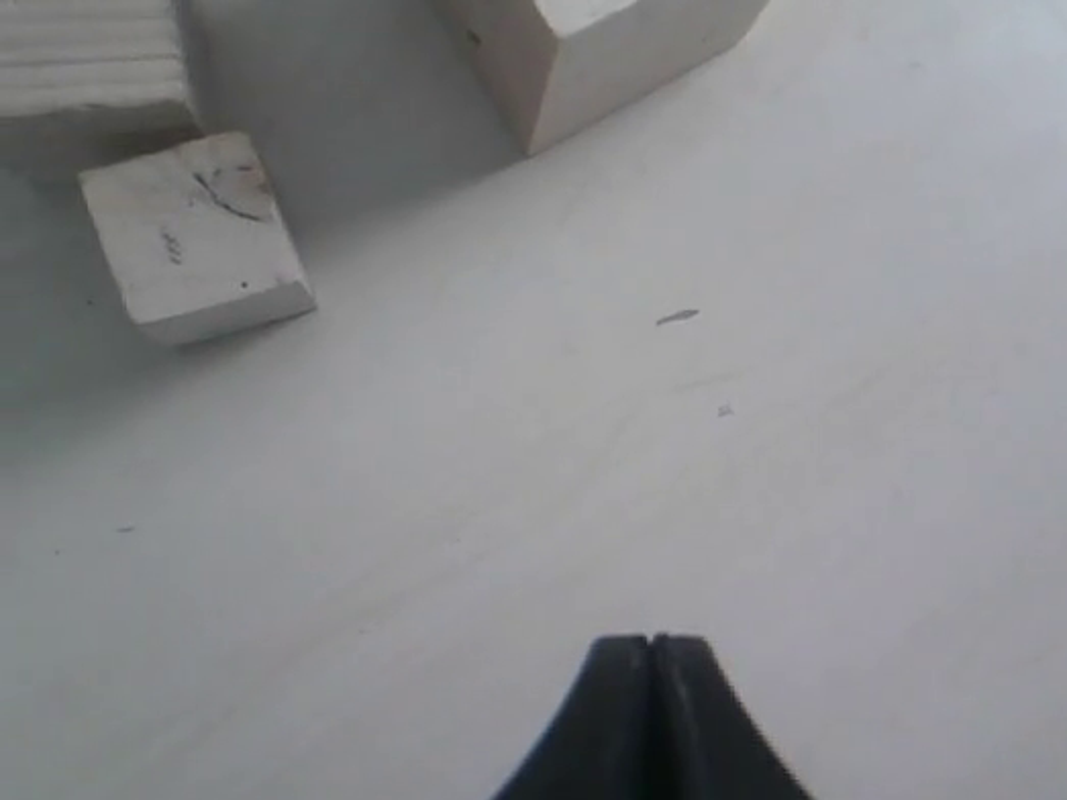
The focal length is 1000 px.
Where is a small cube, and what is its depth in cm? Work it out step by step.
Location: (200, 256)
Opposite edges: (164, 151), (229, 331)
Size in the image = √((229 - 164)² + (331 - 151)²) = 191 px
Physical size ≈ 4.7 cm
Depth = focal length · physical size / size in the image = 1000 · 4.7 / 191 = 24.6 cm
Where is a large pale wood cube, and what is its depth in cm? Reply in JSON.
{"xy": [560, 62], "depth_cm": 23.6}
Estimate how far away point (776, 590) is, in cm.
30.9
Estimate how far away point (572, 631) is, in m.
0.30
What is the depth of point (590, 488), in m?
0.30
